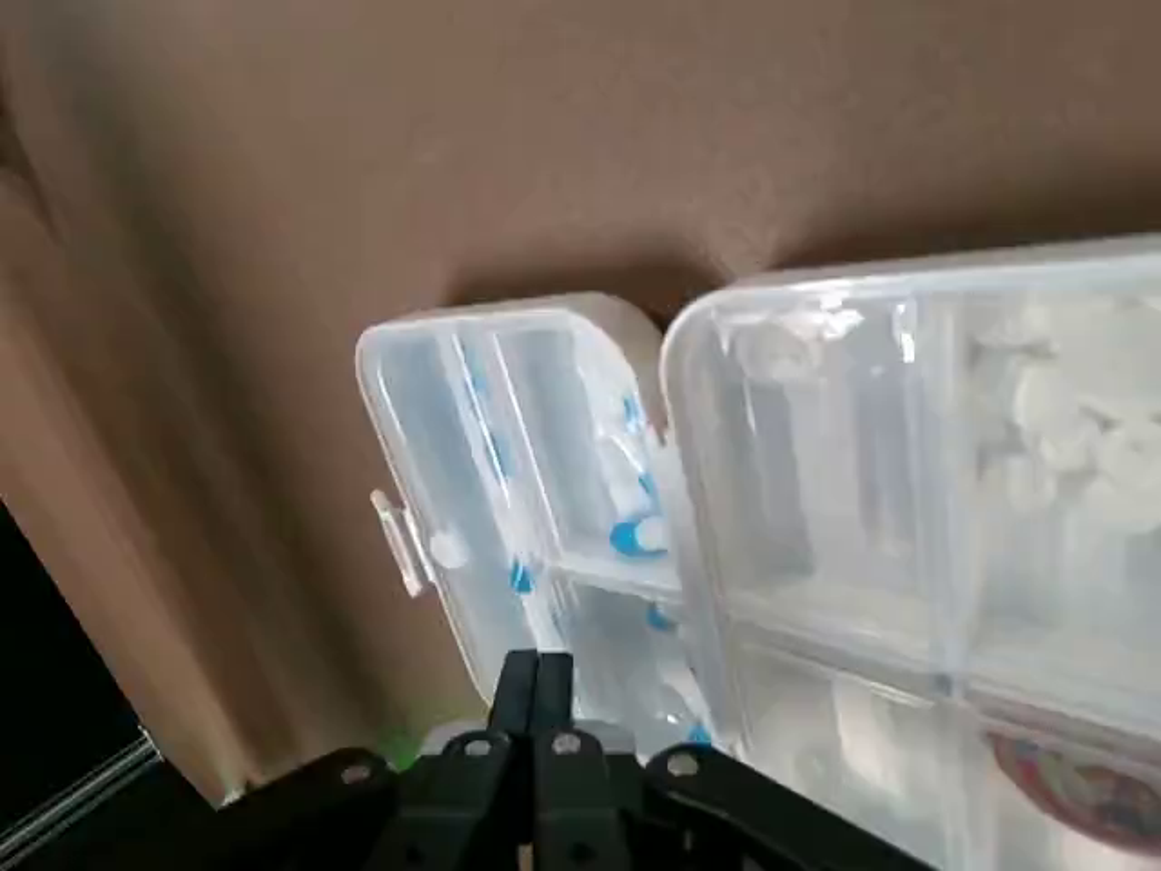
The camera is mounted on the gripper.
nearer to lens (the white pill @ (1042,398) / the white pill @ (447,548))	The white pill @ (1042,398)
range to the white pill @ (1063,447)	78 mm
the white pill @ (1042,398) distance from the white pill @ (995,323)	10 mm
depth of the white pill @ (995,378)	79 mm
